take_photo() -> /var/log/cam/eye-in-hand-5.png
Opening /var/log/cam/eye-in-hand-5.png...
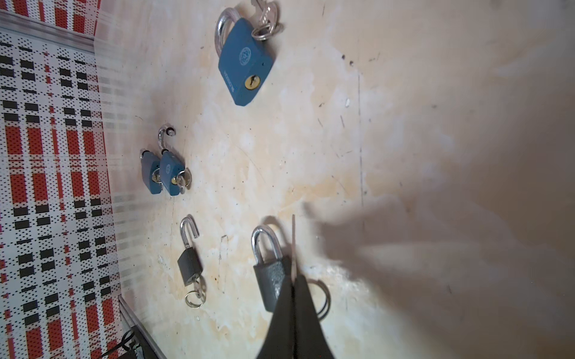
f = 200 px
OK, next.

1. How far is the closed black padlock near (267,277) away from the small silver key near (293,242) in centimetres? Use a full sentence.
The straight-line distance between the closed black padlock near (267,277) and the small silver key near (293,242) is 3.1 centimetres.
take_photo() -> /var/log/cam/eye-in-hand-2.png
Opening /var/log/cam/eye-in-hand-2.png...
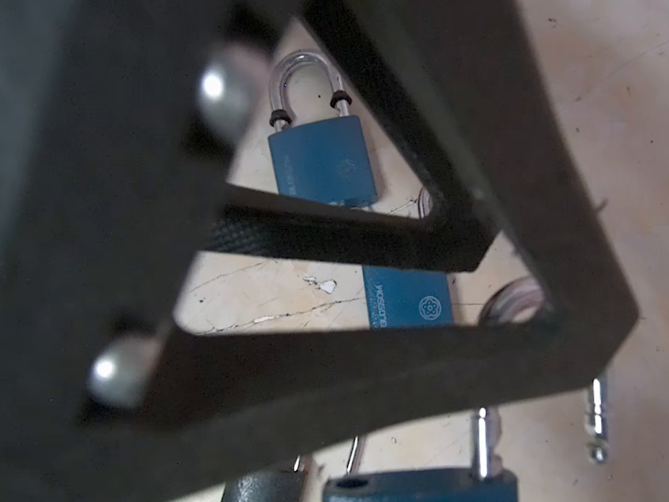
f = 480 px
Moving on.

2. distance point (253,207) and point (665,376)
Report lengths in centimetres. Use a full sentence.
The direct distance between point (253,207) and point (665,376) works out to 19.6 centimetres.
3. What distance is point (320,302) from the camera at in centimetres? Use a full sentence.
Judging by eye, point (320,302) is 22.8 centimetres from the camera.
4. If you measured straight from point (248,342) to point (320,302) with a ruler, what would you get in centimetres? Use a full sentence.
Taking depth into account, point (248,342) and point (320,302) are 17.1 centimetres apart.
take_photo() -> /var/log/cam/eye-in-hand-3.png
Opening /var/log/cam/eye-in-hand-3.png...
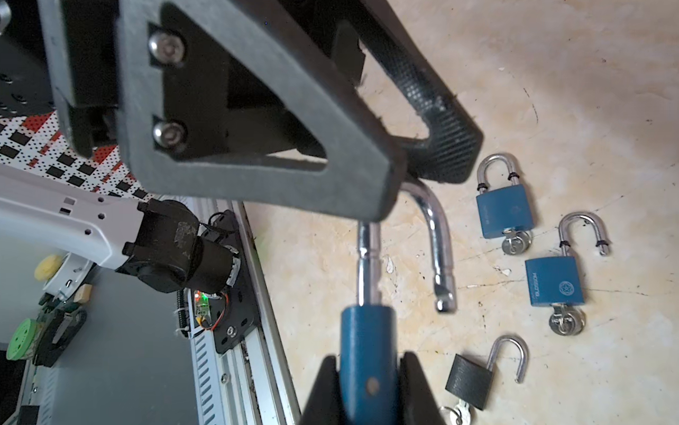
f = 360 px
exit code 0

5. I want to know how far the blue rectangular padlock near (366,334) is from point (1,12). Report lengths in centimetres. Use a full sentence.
In the real scene, the blue rectangular padlock near (366,334) and point (1,12) are separated by 19.6 centimetres, point to point.
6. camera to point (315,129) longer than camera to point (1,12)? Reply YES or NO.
NO
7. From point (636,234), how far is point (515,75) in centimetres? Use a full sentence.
Taking depth into account, point (636,234) and point (515,75) are 19.7 centimetres apart.
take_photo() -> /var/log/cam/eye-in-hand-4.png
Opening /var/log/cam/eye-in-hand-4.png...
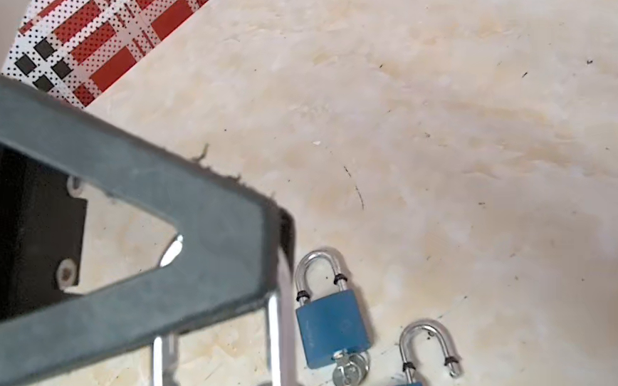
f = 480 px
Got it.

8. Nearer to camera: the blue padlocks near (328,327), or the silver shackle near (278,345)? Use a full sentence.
Of the blue padlocks near (328,327) and the silver shackle near (278,345), the shallower in depth is the silver shackle.
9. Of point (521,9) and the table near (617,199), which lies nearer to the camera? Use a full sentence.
Comparing how far point (521,9) and the table near (617,199) are from the camera, the nearer is the table near (617,199).
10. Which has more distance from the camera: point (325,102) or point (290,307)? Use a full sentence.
Of point (290,307) and point (325,102), the one with the larger depth is point (325,102).
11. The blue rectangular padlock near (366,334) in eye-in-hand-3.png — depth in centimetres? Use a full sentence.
The range from the camera to the blue rectangular padlock near (366,334) in eye-in-hand-3.png is 7.9 centimetres.
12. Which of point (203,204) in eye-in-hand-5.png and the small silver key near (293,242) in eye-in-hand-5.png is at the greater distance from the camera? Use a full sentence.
Of point (203,204) in eye-in-hand-5.png and the small silver key near (293,242) in eye-in-hand-5.png, the one sitting further away is point (203,204) in eye-in-hand-5.png.
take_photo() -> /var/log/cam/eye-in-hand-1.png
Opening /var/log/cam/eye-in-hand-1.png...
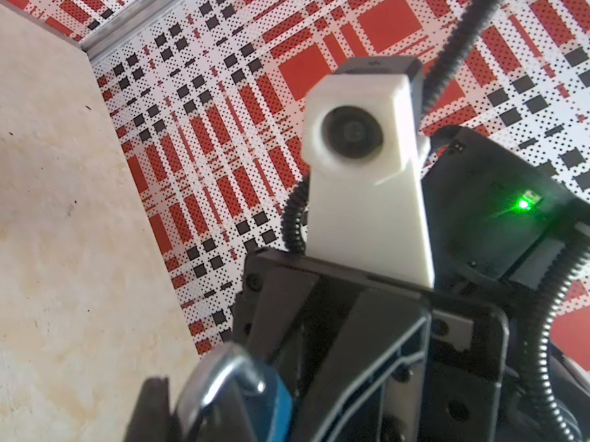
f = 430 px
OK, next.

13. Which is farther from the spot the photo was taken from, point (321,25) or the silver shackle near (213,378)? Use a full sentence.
In terms of distance to the camera, between point (321,25) and the silver shackle near (213,378) the larger belongs to point (321,25).
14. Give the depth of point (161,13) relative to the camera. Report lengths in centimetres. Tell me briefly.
Point (161,13) is at a depth of 73.3 centimetres.
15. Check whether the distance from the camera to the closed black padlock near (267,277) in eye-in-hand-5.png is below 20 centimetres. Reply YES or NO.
YES
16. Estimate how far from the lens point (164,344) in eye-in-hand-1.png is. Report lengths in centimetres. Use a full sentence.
Point (164,344) in eye-in-hand-1.png appears at a camera distance of 58.5 centimetres.
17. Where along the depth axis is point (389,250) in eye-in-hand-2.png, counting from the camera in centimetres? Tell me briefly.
Point (389,250) in eye-in-hand-2.png is at a depth of 10.6 centimetres.
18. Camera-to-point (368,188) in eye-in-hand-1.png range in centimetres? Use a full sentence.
The estimated depth of point (368,188) in eye-in-hand-1.png from the camera is 17.3 centimetres.
